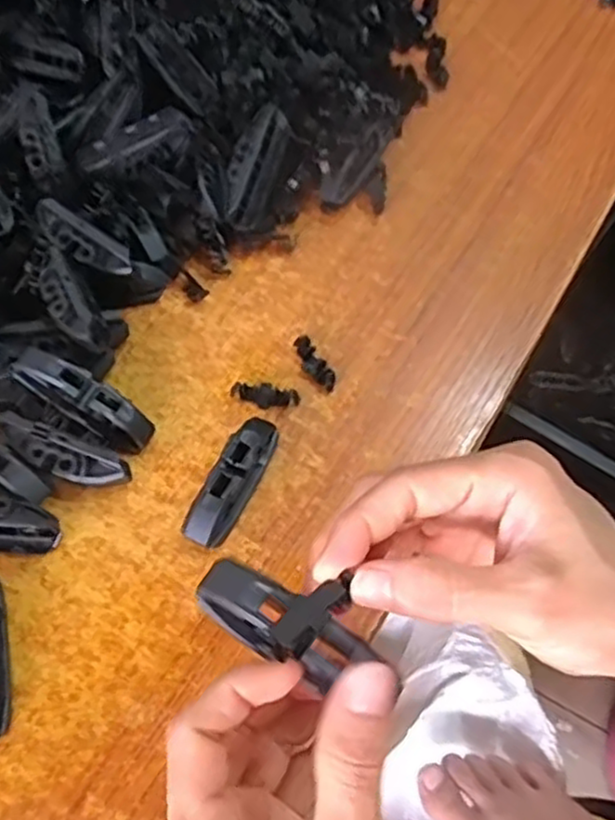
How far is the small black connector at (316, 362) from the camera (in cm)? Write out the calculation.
Edge pixels: (295, 338), (333, 390)
Actual size ≈ 3.5 cm
Size in pixels = √((333 − 295)² + (390 − 338)²) = 64 px
Focal length ≈ 730 px
Depth = focal length × actual size ÷ size in pixels = 730 × 3.5 ÷ 64 = 39.9 cm
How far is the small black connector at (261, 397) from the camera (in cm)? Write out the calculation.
Edge pixels: (232, 385), (298, 404)
Actual size ≈ 3.6 cm
Size in pixels = √((298 − 232)² + (404 − 385)²) = 69 px
Depth = focal length × actual size ÷ size in pixels = 730 × 3.6 ÷ 69 = 38.1 cm
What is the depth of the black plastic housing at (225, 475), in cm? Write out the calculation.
Edge pixels: (268, 420), (196, 543)
Actual size ≈ 6.9 cm
Size in pixels = √((268 − 196)² + (543 − 420)²) = 143 px
Depth = focal length × actual size ÷ size in pixels = 730 × 6.9 ÷ 143 = 35.2 cm
